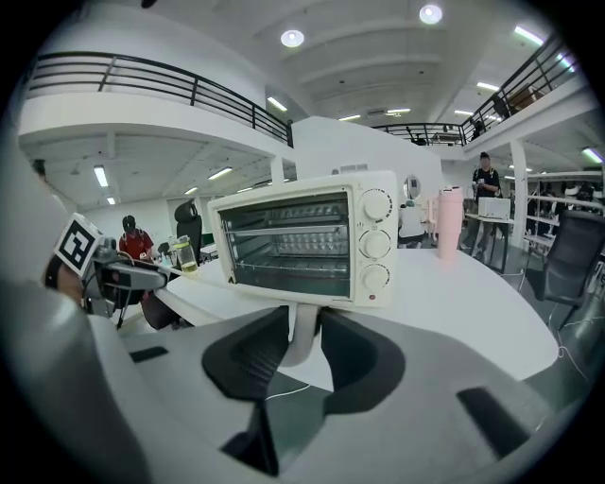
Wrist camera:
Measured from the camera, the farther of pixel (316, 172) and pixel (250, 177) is pixel (250, 177).
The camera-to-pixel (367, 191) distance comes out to 0.20 m.
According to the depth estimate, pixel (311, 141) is 3.71 m from the camera.
